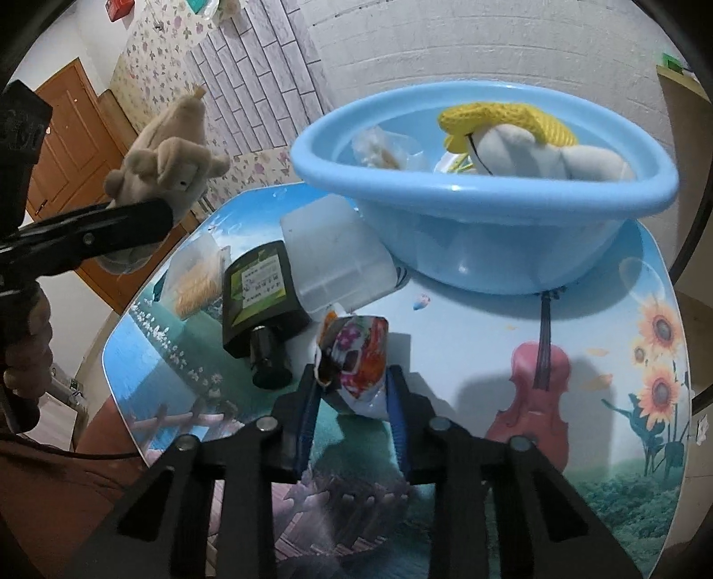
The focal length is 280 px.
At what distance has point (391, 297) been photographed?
0.170 meters

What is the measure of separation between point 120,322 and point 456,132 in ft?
1.463

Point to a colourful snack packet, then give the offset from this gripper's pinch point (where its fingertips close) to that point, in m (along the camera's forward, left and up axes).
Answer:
[359,356], offset (-0.020, -0.002, 0.014)

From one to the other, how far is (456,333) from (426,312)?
0.075 feet

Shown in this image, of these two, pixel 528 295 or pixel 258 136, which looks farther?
pixel 258 136

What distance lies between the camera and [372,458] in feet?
0.366

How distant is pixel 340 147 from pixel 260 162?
103.6cm

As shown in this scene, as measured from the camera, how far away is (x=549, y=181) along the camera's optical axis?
5.4 cm

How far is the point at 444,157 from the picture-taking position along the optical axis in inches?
8.94

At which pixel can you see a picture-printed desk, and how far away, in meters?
(468, 339), 0.136 meters

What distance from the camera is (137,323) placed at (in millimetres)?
263

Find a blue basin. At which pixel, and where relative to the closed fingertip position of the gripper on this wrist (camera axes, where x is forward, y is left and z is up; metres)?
[486, 192], offset (-0.069, -0.033, 0.065)

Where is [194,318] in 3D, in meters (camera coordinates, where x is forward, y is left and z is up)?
(0.222, 0.145, -0.016)

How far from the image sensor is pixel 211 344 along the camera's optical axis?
0.192 m

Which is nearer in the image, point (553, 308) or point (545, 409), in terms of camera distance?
point (545, 409)

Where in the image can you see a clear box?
(334, 258)

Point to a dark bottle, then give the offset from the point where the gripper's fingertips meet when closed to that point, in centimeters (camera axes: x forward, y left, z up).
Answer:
(261, 303), offset (3.9, 5.9, 3.5)

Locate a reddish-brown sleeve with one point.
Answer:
(49, 503)

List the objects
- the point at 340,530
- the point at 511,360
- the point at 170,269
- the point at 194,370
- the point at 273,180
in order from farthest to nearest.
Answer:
the point at 273,180 > the point at 170,269 > the point at 194,370 > the point at 511,360 > the point at 340,530

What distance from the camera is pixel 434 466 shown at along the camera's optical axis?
2.43 inches

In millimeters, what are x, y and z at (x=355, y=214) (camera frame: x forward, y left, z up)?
(188, -2, 61)

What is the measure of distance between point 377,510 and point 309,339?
10.6 cm

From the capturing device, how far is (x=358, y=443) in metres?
0.118
